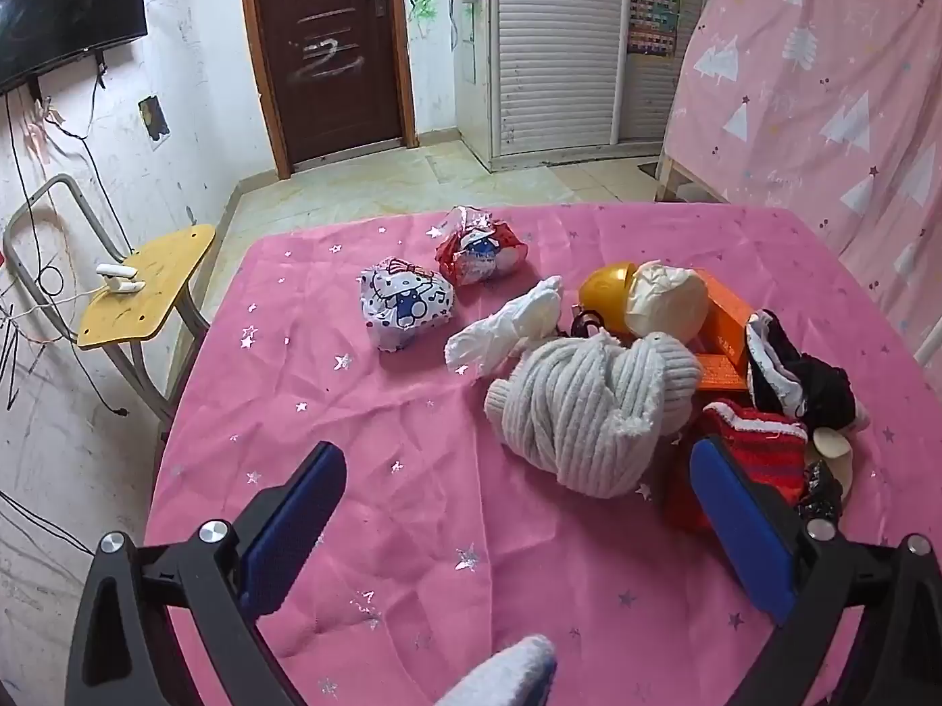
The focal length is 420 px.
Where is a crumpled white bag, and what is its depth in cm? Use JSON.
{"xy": [505, 327], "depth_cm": 20.6}
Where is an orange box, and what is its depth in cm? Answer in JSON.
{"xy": [722, 334], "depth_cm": 22.4}
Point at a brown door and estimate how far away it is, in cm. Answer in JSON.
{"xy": [322, 16], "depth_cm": 163.7}
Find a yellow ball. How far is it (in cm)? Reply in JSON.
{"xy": [607, 286], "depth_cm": 22.5}
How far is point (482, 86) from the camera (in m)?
1.781
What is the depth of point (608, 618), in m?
0.140
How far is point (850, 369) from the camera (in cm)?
23.4
